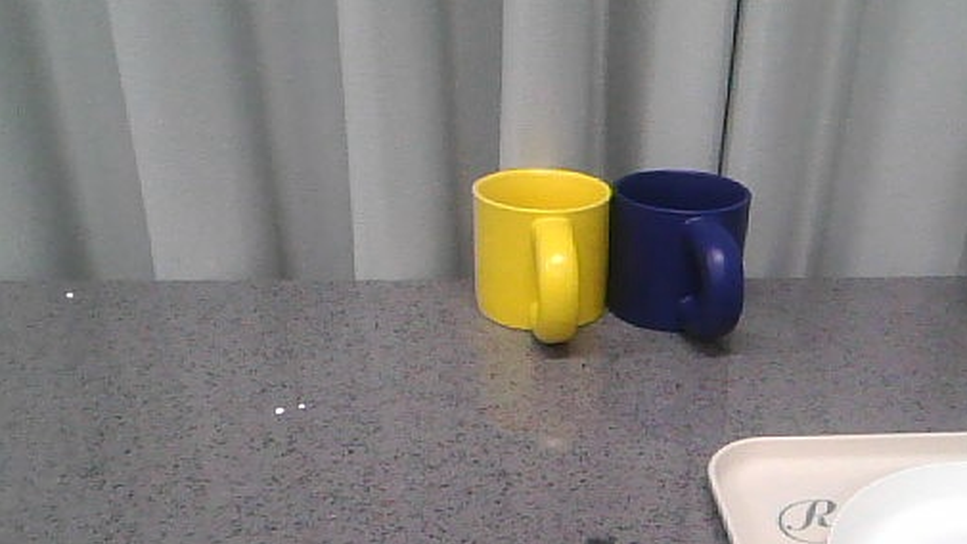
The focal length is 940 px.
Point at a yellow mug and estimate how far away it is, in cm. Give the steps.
Position in the image: (542, 217)
Opposite edges: (475, 255), (606, 255)
Size in the image = 606 - 475 = 131 px
Actual size: about 8.3 cm
Depth = focal length * actual size / size in the image = 940 * 8.3 / 131 = 59.6 cm
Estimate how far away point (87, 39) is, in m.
0.606
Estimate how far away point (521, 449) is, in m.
0.480
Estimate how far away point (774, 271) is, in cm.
69.6
